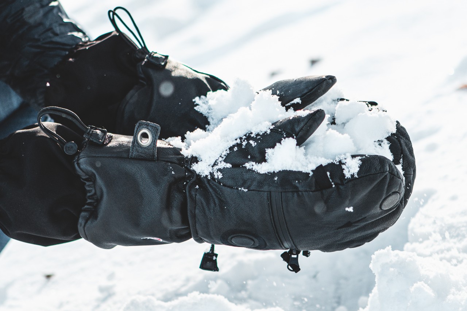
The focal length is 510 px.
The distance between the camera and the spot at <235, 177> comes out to 473 mm.
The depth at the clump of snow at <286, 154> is 457 mm.
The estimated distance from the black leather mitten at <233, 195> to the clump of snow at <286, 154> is 64 mm.
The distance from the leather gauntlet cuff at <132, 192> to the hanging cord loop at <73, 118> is 96 mm.
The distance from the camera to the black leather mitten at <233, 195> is 473 mm.
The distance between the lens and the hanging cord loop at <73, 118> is 508 mm.
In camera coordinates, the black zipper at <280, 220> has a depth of 461 mm.
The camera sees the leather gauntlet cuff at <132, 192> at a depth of 496 mm.
